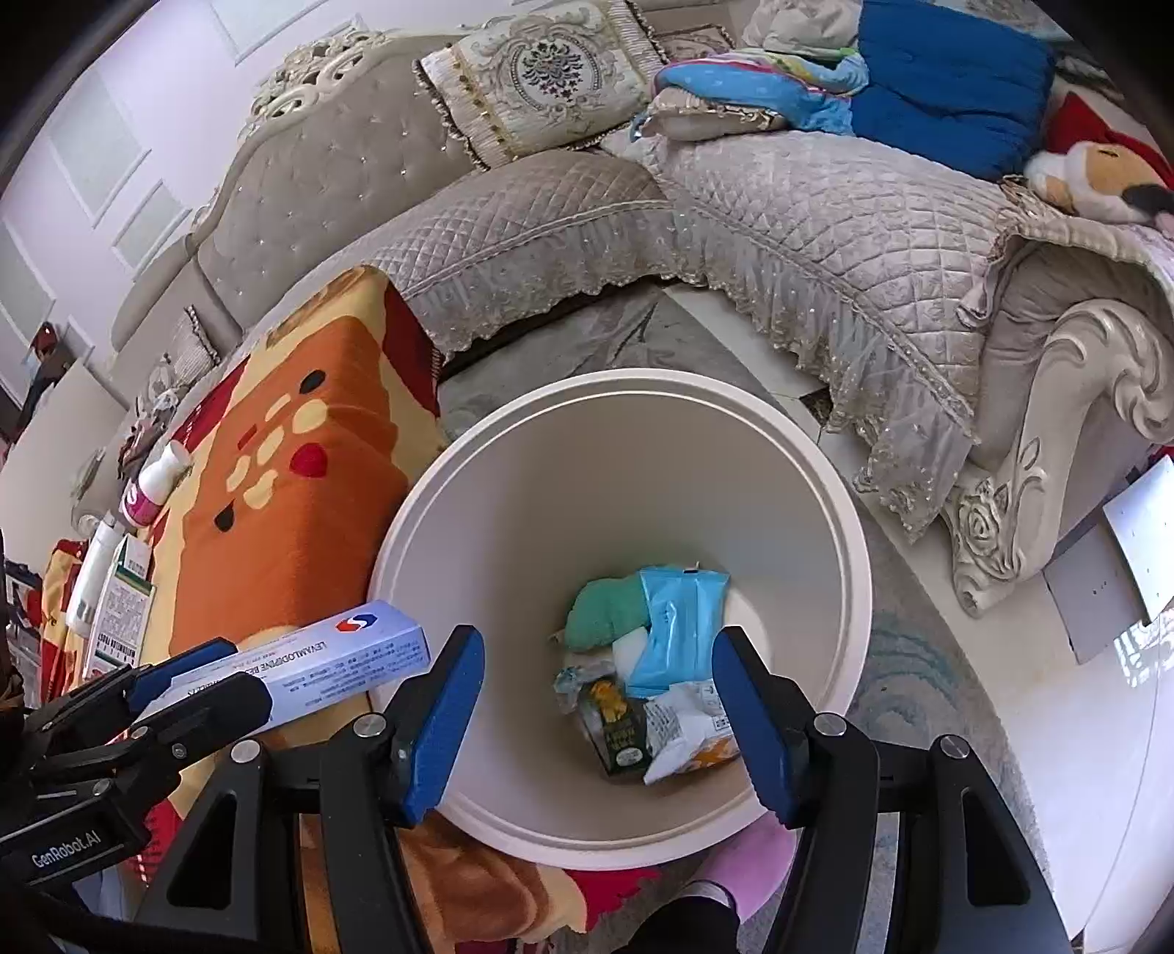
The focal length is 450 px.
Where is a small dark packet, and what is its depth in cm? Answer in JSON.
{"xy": [617, 727], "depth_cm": 32.9}
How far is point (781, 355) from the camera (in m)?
0.78
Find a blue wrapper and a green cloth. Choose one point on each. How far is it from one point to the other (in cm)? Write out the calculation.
Blue wrapper: pixel (676, 624), depth ≈ 38.8 cm
Green cloth: pixel (602, 613), depth ≈ 41.7 cm
Difference across the image ≈ 6.4 cm
Depth difference = 41.7 - 38.8 = 2.9 cm
Distance = sqrt(difference across the image^2 + depth difference^2) = sqrt(6.4^2 + 2.9^2) = 7.0 cm
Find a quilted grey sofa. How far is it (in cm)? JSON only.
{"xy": [808, 191], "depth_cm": 43.5}
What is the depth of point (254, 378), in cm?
38.5
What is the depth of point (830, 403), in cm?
68.4
